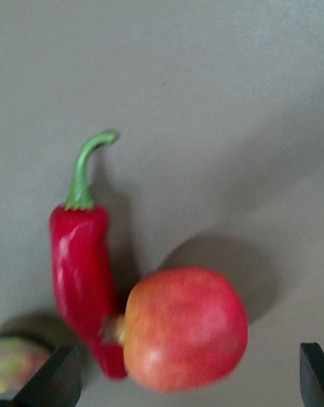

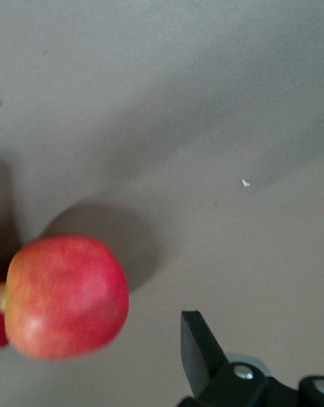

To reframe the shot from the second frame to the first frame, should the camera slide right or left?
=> left
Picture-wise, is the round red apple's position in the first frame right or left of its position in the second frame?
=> right
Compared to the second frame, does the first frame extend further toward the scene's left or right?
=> left
